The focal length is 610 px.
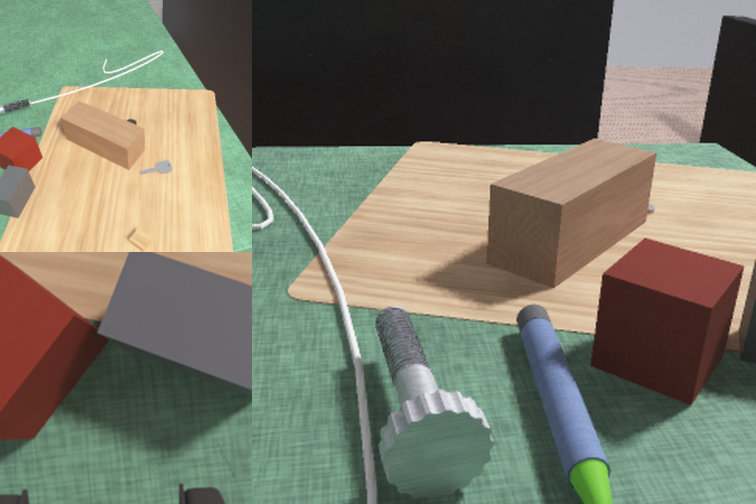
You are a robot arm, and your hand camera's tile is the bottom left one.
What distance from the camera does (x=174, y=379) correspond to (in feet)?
0.752

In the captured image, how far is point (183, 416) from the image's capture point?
227 mm

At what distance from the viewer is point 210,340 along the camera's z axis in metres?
0.183

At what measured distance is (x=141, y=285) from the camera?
0.189m

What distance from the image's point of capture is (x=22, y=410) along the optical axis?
0.675ft

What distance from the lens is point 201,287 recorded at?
0.185 m

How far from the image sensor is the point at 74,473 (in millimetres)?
234
